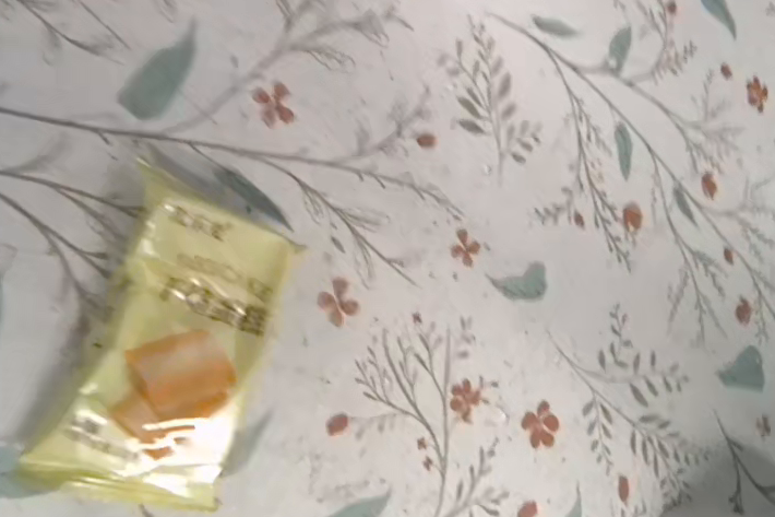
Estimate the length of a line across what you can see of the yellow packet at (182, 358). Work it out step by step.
Actual size ≈ 4.1 cm
Opposite edges: (101, 325), (248, 386)
Size in pixels = √((248 − 101)² + (386 − 325)²) = 159 px
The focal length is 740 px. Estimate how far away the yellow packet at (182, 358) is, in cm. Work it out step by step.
Depth = focal length × actual size ÷ size in pixels = 740 × 4.1 ÷ 159 = 19.1 cm
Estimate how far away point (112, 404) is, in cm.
18.5
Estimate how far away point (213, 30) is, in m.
0.23
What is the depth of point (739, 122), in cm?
34.7
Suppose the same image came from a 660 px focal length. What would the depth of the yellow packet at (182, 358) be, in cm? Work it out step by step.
Depth = focal length × actual size ÷ size in pixels = 660 × 4.1 ÷ 159 = 17.0 cm
